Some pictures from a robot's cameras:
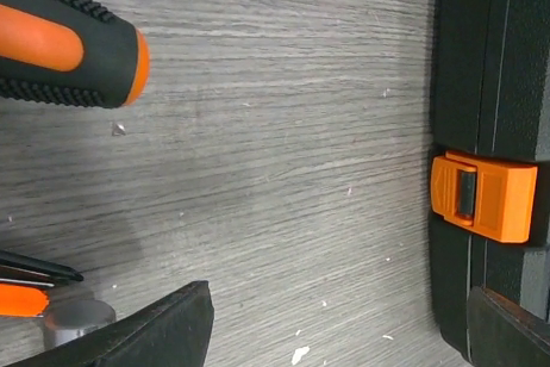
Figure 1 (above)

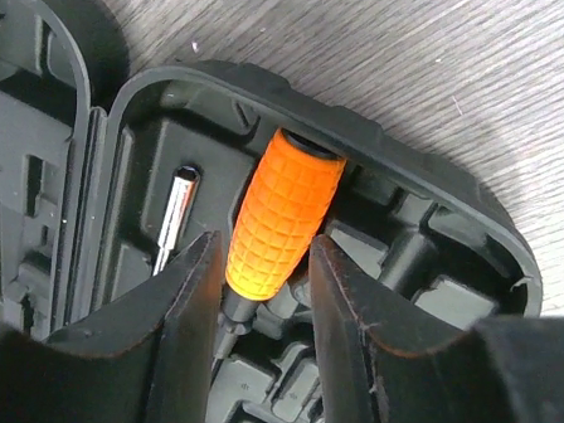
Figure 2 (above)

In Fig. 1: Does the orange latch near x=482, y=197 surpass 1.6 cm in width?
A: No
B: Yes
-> B
